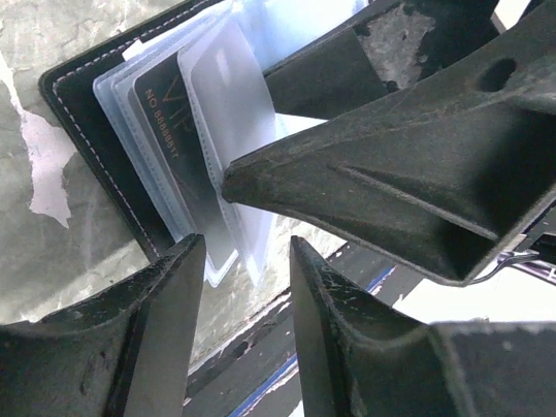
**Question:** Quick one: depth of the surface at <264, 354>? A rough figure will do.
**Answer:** about 26 cm

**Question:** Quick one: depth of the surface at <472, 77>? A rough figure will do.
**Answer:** about 9 cm

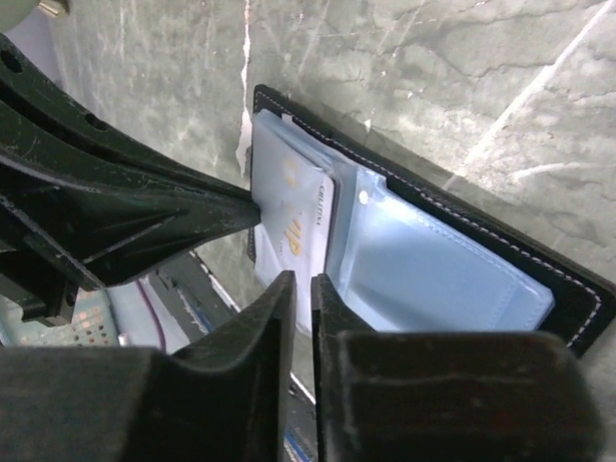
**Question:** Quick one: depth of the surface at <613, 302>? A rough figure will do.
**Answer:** about 9 cm

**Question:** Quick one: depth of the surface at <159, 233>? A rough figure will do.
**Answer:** about 18 cm

